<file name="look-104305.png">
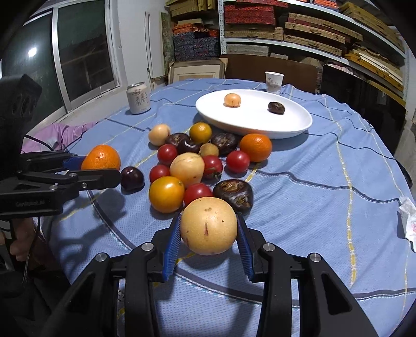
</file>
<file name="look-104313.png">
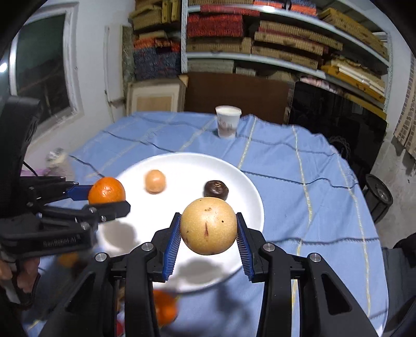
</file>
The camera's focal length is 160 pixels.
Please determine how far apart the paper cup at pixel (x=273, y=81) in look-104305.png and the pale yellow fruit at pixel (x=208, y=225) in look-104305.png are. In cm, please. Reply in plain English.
The distance from the paper cup at pixel (x=273, y=81) in look-104305.png to the pale yellow fruit at pixel (x=208, y=225) in look-104305.png is 59.2 centimetres.
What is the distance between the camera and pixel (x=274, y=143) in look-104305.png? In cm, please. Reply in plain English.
From where the picture was taken, pixel (x=274, y=143) in look-104305.png is about 26.0 centimetres away.
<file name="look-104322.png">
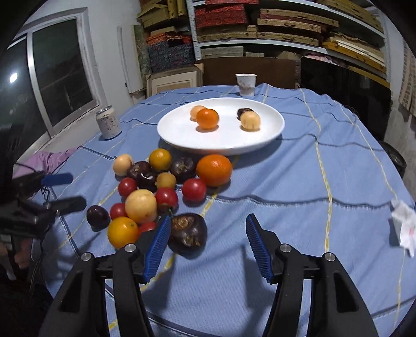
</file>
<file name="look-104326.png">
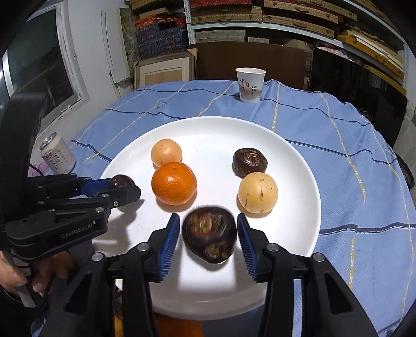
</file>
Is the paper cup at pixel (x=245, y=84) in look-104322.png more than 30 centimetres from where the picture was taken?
Yes
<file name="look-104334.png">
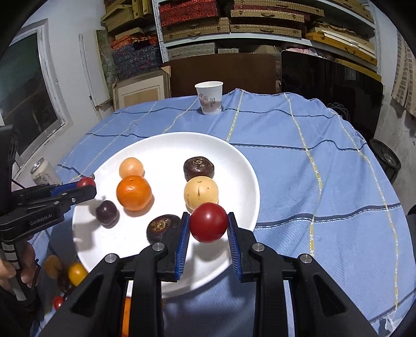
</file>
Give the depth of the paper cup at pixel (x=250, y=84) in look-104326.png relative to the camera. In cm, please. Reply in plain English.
The distance between the lens and the paper cup at pixel (x=250, y=84) in look-104326.png is 31.8 centimetres.
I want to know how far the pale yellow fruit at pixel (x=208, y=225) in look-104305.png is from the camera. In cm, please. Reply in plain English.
Relative to the camera, the pale yellow fruit at pixel (x=208, y=225) in look-104305.png sits at a depth of 9.5 centimetres.
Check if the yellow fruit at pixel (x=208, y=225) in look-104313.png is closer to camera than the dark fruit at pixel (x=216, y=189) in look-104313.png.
Yes
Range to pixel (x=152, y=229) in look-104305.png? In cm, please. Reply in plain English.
The depth of pixel (x=152, y=229) in look-104305.png is 15.1 centimetres.
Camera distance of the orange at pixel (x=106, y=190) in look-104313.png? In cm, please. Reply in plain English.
The orange at pixel (x=106, y=190) in look-104313.png appears at a camera distance of 14.0 centimetres.
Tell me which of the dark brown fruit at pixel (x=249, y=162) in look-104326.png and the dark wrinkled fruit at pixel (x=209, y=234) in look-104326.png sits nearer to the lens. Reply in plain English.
Comparing the dark brown fruit at pixel (x=249, y=162) in look-104326.png with the dark wrinkled fruit at pixel (x=209, y=234) in look-104326.png, the nearer to the camera is the dark wrinkled fruit.
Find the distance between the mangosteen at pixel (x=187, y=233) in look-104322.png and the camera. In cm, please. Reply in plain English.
The estimated depth of the mangosteen at pixel (x=187, y=233) in look-104322.png from the camera is 14.4 centimetres.
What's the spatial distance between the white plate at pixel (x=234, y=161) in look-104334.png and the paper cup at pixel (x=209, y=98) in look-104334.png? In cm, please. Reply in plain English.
The distance of the white plate at pixel (x=234, y=161) in look-104334.png from the paper cup at pixel (x=209, y=98) in look-104334.png is about 23.6 centimetres.
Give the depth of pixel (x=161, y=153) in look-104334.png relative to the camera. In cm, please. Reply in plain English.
Relative to the camera, pixel (x=161, y=153) in look-104334.png sits at a depth of 27.1 centimetres.
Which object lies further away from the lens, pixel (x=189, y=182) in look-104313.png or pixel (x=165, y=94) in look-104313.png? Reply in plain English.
Of the two, pixel (x=189, y=182) in look-104313.png and pixel (x=165, y=94) in look-104313.png, the farther is pixel (x=165, y=94) in look-104313.png.
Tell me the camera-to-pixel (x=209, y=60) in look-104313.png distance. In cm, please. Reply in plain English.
The depth of pixel (x=209, y=60) in look-104313.png is 107.3 centimetres.
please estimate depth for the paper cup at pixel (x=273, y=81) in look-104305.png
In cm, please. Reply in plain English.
Relative to the camera, the paper cup at pixel (x=273, y=81) in look-104305.png sits at a depth of 48.0 centimetres.
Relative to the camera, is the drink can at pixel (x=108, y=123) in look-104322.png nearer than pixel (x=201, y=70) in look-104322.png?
Yes
